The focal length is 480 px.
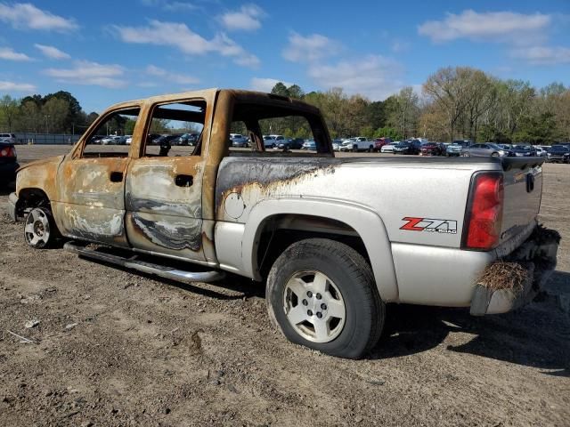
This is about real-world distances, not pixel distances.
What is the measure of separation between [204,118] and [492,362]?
9.93 feet

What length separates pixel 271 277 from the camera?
11.8 ft

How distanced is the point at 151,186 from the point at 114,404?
6.70 feet

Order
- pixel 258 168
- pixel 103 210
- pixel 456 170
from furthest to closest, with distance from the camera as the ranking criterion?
pixel 103 210
pixel 258 168
pixel 456 170

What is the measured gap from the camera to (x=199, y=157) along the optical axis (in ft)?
13.1

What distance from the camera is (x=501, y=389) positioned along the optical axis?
119 inches

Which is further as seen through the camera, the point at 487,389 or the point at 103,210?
the point at 103,210

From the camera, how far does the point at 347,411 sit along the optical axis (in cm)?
275

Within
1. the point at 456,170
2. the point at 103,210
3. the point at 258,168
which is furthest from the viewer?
the point at 103,210

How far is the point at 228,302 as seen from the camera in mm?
4516

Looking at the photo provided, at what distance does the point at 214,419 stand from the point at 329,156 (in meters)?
3.50

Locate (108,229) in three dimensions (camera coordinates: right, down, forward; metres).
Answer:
(-1.75, 0.15, 4.79)

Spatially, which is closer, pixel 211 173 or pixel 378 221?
pixel 378 221

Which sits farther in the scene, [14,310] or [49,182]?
[49,182]

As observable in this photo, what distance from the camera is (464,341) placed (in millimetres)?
3775

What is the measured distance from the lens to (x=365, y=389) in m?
2.99

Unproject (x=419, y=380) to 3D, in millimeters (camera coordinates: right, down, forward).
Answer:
(872, 1079, 3119)

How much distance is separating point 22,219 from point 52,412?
433 cm

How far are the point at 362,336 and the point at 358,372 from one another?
0.78 ft

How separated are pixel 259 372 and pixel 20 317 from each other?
2.21m

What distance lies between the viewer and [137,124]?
15.4 ft

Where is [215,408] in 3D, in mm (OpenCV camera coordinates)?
(-401, 1120, 2766)

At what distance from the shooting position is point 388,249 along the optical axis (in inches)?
119
